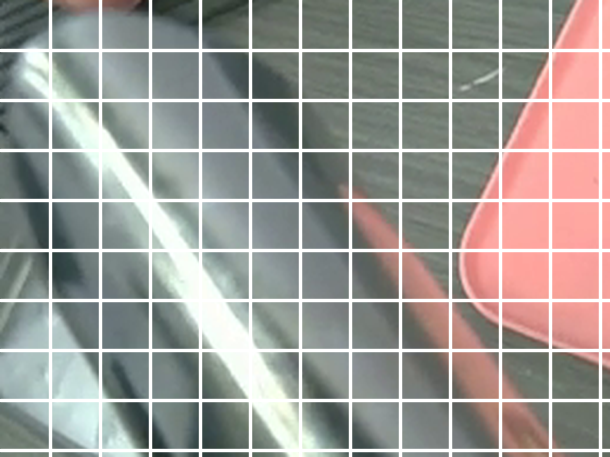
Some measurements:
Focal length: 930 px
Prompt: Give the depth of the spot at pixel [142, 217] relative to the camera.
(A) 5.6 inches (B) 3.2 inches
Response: B

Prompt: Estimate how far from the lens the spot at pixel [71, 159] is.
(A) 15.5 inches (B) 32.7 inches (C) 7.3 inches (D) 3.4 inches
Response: D

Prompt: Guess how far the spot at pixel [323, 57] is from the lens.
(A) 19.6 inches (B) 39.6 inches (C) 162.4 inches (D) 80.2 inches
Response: A

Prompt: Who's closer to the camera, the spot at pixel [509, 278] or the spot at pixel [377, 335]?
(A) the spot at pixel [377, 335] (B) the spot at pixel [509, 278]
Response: A

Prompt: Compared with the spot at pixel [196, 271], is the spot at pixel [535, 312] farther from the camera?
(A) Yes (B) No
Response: A

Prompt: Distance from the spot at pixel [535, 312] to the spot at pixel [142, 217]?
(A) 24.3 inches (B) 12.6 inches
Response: B

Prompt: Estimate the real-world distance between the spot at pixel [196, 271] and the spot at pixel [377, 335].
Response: 0.6 inches

